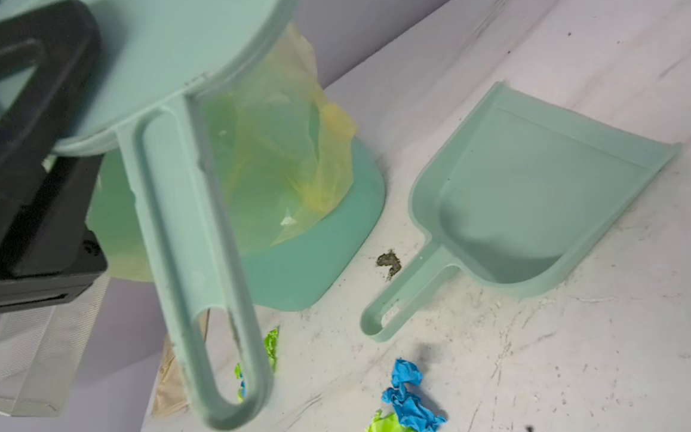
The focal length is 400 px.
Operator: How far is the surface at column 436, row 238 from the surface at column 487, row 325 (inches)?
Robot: 2.6in
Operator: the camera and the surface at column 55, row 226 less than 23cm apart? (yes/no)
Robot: Yes
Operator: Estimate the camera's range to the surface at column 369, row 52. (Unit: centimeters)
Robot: 55.8cm
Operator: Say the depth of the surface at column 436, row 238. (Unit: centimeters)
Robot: 29.9cm
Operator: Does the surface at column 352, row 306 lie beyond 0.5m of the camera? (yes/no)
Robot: No
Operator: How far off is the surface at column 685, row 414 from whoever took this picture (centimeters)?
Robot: 18.2cm
